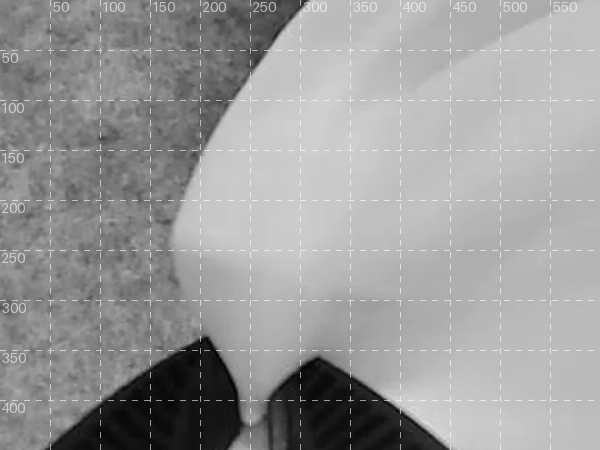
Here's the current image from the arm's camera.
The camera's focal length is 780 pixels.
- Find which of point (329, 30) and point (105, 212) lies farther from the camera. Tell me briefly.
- Given point (329, 30) and point (105, 212), the farther one from the lens is point (105, 212).
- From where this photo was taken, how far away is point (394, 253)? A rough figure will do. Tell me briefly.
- Relative to the camera, point (394, 253) sits at a depth of 0.13 m.
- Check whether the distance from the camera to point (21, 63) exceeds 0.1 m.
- Yep
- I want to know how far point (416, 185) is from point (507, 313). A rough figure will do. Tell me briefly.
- distance from point (416, 185) to point (507, 313) is roughly 0.03 m
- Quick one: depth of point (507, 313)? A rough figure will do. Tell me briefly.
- The range from the camera to point (507, 313) is 0.14 m.
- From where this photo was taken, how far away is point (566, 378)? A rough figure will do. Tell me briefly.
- The depth of point (566, 378) is 0.14 m.
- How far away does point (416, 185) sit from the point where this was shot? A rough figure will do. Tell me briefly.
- Measured from the camera, point (416, 185) is 0.13 m away.
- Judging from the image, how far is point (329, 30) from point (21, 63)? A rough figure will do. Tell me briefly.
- Point (329, 30) and point (21, 63) sit about 0.06 m from each other.
